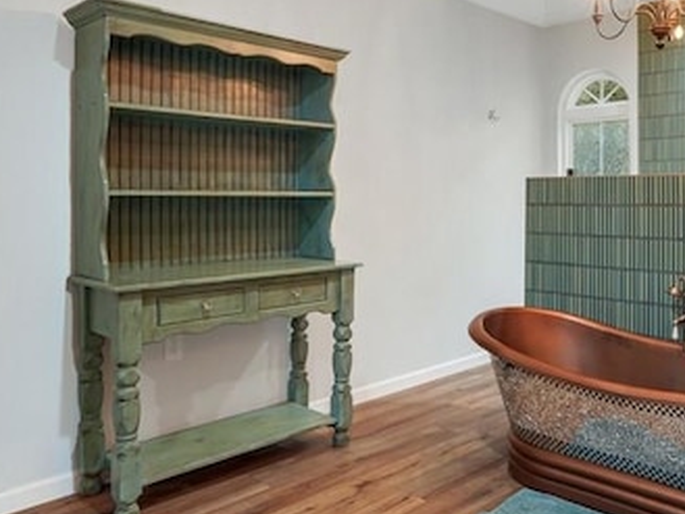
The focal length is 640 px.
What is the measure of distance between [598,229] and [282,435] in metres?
1.91

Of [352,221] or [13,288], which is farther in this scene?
[352,221]

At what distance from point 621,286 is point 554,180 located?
2.36 feet

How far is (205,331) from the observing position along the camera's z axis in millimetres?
3088

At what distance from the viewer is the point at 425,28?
421 cm

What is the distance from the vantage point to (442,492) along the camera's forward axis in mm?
2804

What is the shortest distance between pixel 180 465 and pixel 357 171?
1866mm

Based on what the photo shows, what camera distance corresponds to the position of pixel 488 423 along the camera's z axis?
357 cm

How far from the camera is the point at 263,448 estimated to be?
3.38 m

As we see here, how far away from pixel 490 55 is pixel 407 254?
5.65 ft

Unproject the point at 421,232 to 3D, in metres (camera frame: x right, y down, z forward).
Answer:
(0.55, -0.17, 4.31)

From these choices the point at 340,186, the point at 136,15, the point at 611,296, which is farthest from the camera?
the point at 340,186

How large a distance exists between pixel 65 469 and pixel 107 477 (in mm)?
167

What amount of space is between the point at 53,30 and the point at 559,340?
106 inches

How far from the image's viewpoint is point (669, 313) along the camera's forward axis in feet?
9.66

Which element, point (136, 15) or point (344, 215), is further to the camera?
point (344, 215)

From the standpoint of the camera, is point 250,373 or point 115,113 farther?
point 250,373

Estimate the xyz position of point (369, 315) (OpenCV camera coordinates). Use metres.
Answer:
(0.19, 0.36, 4.07)

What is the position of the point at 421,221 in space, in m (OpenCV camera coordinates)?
(0.55, -0.24, 4.31)

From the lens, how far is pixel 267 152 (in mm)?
3485

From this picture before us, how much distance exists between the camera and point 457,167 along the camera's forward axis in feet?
14.8

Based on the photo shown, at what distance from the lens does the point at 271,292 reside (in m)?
3.07

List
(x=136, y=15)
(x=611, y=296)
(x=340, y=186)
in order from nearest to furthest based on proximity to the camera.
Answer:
(x=136, y=15), (x=611, y=296), (x=340, y=186)
